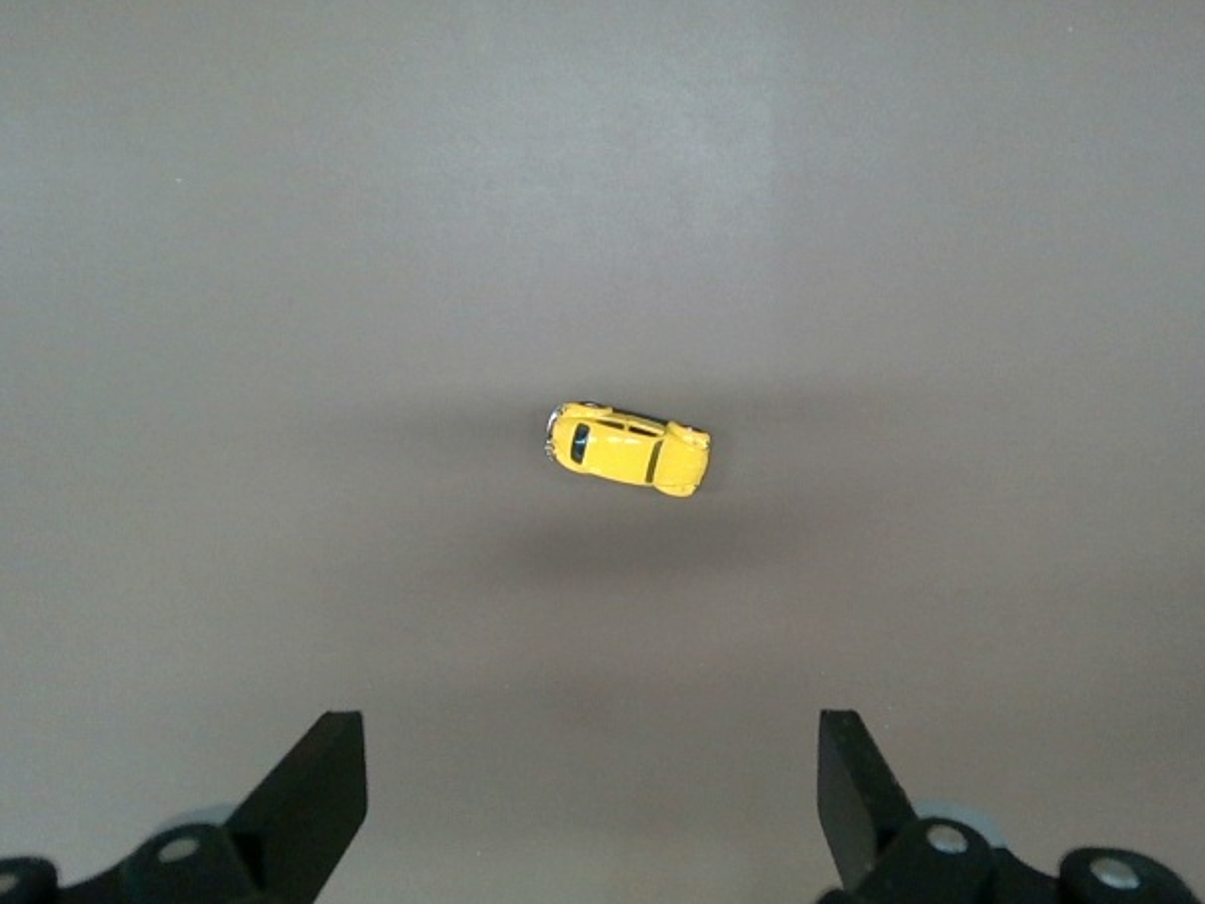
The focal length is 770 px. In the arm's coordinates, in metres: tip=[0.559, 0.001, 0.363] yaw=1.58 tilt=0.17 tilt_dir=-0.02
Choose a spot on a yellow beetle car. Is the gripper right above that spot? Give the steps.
Yellow beetle car: at (617, 446)
Where the gripper would land: (628, 388)
Error right in the picture ≈ -0.007 m
Error up in the picture ≈ -0.031 m
Picture right, in the arm's axes = (cos(yaw), sin(yaw)) = (cos(1.58), sin(1.58)) = (-0.009, 1.000)
Picture up, in the arm's axes = (-sin(yaw), cos(yaw)) = (-1.000, -0.009)
Move = error right · picture right + error up · picture up = -0.007 · (-0.009, 1.000) + (-0.031) · (-1.000, -0.009) = (0.031, -0.007) m
Target = tip + move = (0.559, 0.001) + (0.031, -0.007) = (0.590, -0.006) m
Distance to move = √(0.031² + (-0.007)²) = 0.032 m
Lined up (within 0.02 m)? 0.032 ≥ 0.02, so no
